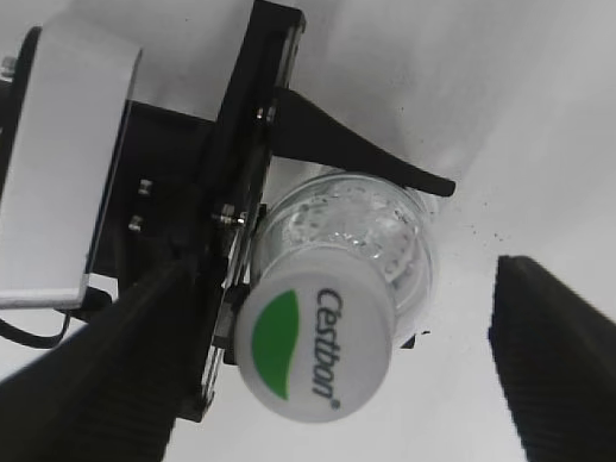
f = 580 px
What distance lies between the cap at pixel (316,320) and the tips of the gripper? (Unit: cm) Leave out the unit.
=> 1.4
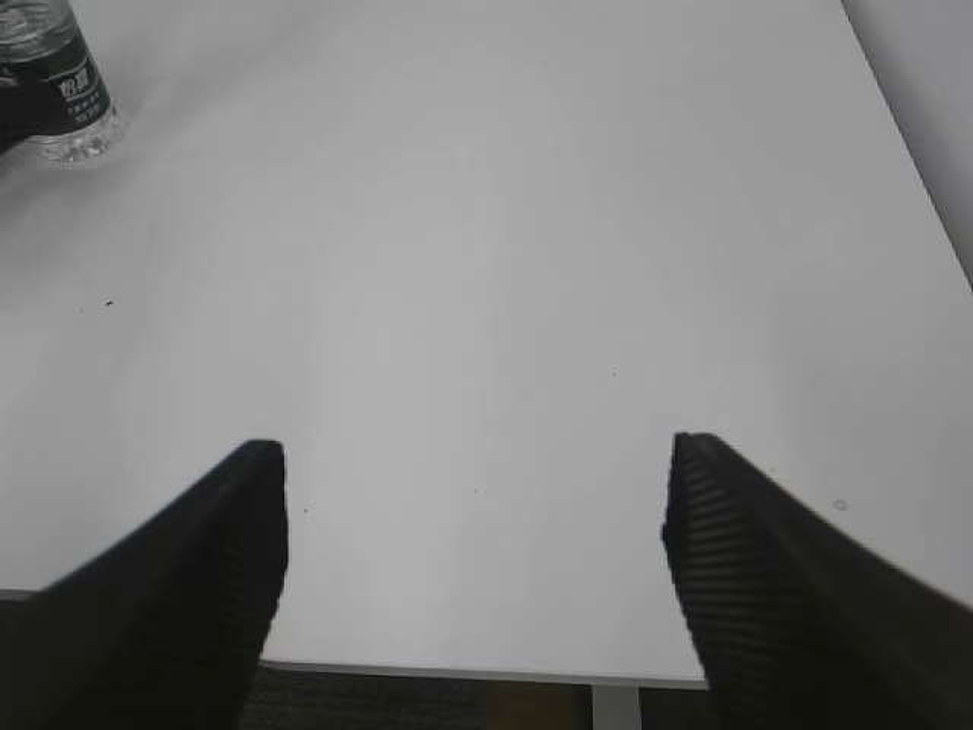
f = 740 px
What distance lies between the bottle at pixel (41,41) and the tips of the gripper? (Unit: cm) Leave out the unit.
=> 43.4
